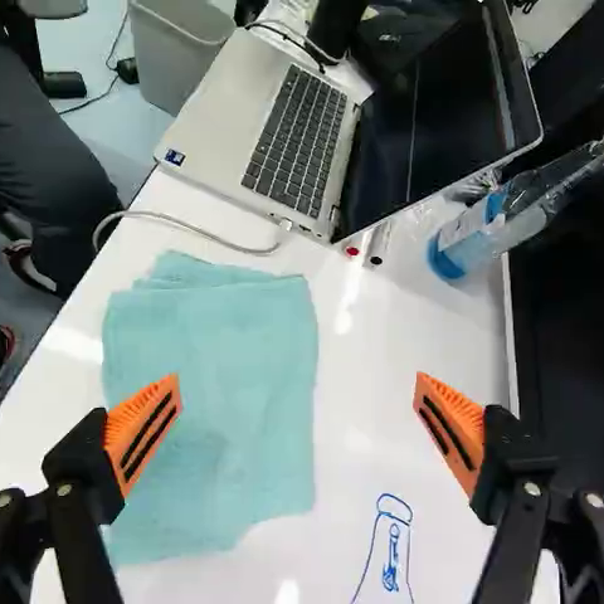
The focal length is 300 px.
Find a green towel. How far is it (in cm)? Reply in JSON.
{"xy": [219, 379], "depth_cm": 25.7}
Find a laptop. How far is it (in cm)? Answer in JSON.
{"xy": [293, 140], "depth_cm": 41.4}
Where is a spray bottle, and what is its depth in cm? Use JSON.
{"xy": [476, 240], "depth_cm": 38.9}
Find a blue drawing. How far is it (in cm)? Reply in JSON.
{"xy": [390, 578], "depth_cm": 27.8}
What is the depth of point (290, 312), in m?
0.311
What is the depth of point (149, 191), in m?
0.322
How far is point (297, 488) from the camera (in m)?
0.271
